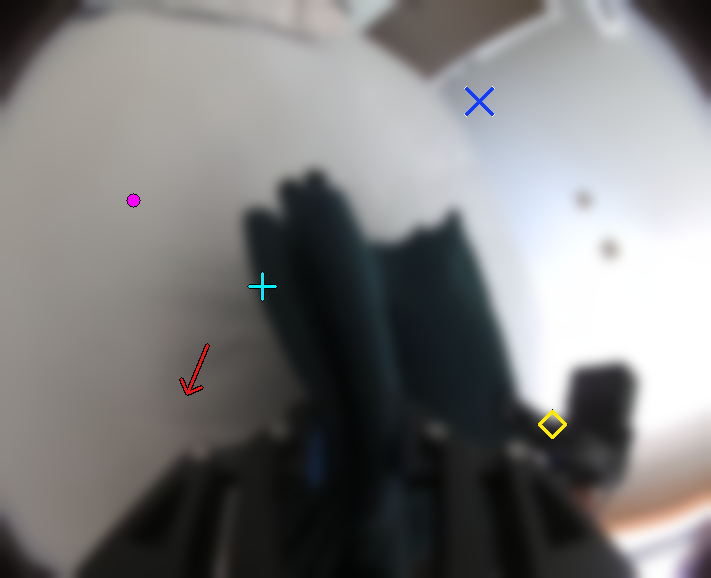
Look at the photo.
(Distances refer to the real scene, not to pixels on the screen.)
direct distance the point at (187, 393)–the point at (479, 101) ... 276.3 cm
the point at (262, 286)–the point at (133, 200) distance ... 15.7 cm
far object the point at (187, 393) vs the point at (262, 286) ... The point at (187, 393)
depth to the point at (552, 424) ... 14.6 cm
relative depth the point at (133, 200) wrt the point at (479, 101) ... -158.6 cm
